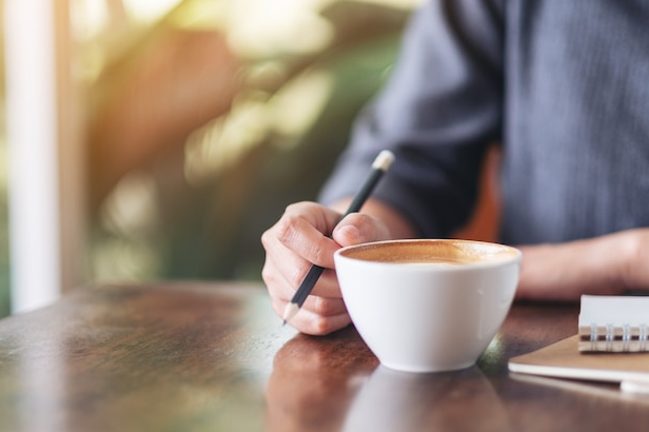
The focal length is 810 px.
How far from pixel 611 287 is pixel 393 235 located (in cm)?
28

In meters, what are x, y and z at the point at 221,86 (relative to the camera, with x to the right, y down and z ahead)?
(-0.28, -0.36, 2.24)

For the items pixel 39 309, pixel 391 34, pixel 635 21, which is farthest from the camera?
pixel 391 34

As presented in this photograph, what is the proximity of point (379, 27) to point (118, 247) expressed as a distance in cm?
99

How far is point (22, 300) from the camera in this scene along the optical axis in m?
2.25

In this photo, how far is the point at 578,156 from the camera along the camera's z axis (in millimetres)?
1256

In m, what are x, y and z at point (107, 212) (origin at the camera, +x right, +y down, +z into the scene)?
(-0.63, -0.01, 2.35)

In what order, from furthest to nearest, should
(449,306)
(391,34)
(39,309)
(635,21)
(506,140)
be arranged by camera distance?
(391,34), (506,140), (635,21), (39,309), (449,306)

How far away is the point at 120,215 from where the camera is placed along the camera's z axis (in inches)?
92.5

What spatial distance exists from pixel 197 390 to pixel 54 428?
0.11 m

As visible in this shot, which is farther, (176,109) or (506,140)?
(176,109)

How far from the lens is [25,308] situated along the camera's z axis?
7.40 ft

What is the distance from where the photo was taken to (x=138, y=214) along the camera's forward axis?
234 cm

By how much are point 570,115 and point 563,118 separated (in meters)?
0.01

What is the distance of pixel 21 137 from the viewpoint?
221cm

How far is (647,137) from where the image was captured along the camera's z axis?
1203mm

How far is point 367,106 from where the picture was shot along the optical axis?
7.37ft

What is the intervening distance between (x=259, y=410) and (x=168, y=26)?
6.12 feet

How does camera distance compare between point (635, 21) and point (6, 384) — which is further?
point (635, 21)

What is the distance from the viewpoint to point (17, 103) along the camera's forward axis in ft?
7.21

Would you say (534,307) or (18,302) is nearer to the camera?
(534,307)

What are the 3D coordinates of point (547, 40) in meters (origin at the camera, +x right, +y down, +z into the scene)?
(0.35, -0.28, 1.27)

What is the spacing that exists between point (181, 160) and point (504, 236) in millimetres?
1147
